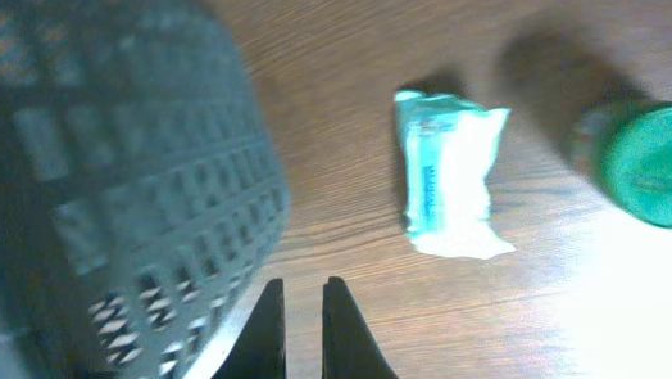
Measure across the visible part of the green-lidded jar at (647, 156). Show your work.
Physical size ~ 6.5 cm
Edge pixels: (647, 100), (647, 221)
Apparent size = 221 - 100 = 121 px
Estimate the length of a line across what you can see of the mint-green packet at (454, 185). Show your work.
Physical size ~ 11.8 cm
Edge pixels: (452, 95), (456, 256)
Apparent size = sqrt((456 - 452)**2 + (256 - 95)**2) = 161 px
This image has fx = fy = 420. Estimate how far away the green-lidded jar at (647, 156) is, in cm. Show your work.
Distance = focal length * physical size / apparent size = 420 * 6.5 / 121 = 22.6 cm
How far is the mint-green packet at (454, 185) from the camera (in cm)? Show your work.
Distance = focal length * physical size / apparent size = 420 * 11.8 / 161 = 30.8 cm
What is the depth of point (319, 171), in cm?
36.4
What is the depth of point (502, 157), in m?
0.315
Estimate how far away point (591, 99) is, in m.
0.291
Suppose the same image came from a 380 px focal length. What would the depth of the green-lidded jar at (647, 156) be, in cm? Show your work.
Distance = focal length * physical size / apparent size = 380 * 6.5 / 121 = 20.4 cm
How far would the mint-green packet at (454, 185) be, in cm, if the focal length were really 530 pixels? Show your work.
Distance = focal length * physical size / apparent size = 530 * 11.8 / 161 = 38.8 cm
